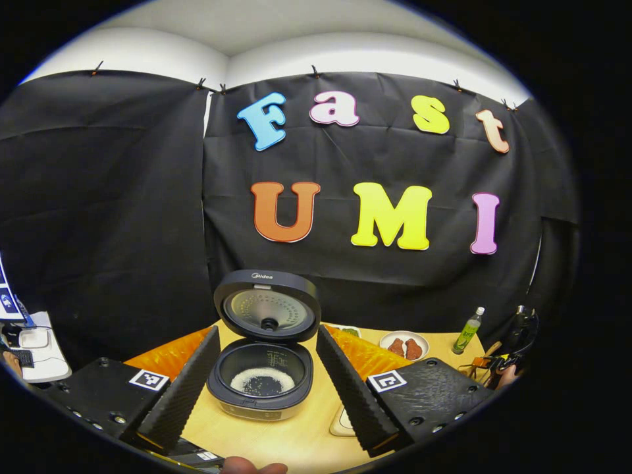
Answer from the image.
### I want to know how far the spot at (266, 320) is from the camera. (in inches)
About 16.6 in from the camera.

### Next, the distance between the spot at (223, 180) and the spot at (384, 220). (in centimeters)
Best guess: 77.0 cm.

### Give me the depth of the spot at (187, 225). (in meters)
It's roughly 0.857 m from the lens.

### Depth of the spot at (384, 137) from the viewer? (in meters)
I'd estimate 0.771 m.

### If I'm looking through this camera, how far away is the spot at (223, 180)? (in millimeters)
921 mm.

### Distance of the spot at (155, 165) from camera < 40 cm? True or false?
false

